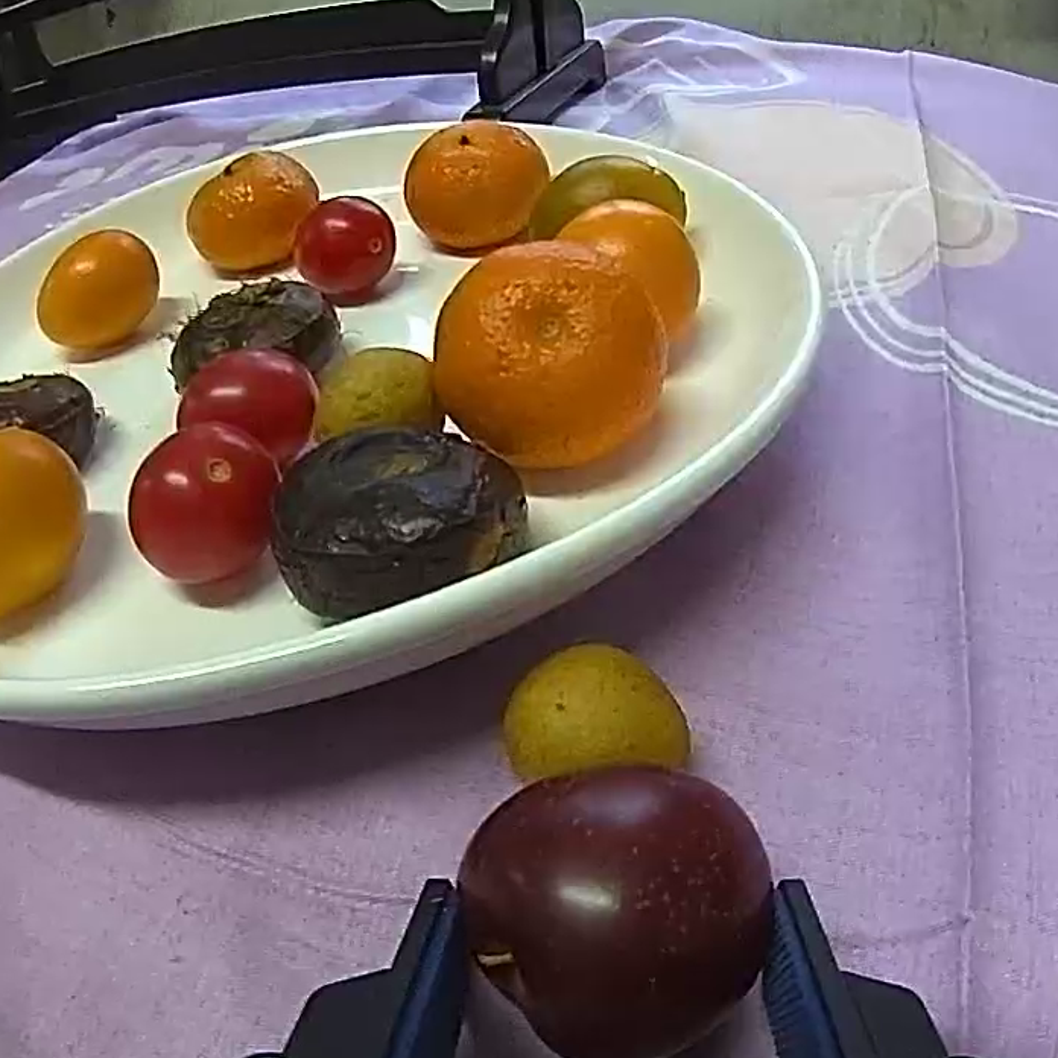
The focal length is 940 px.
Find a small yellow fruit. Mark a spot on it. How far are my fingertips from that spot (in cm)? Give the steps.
Where the fingertips would meet: at (625, 927), depth ~ 12.9 cm
Small yellow fruit: at (592, 707), depth ~ 13.4 cm
Forward = object depth - fingertip depth = 13.4 - 12.9 = 0.5 cm
Right of the fingertips ~ -0.5 cm
Down from the fingertips ~ -3.1 cm
Total distance = sqrt(forward**2 + right**2 + down**2) = sqrt(0.5**2 + (-0.5)**2 + (-3.1)**2) = 3.2 cm
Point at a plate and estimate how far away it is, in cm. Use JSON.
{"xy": [119, 645], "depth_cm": 16.1}
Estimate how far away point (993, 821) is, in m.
0.139
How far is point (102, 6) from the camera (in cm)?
89.3
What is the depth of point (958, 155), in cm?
30.0
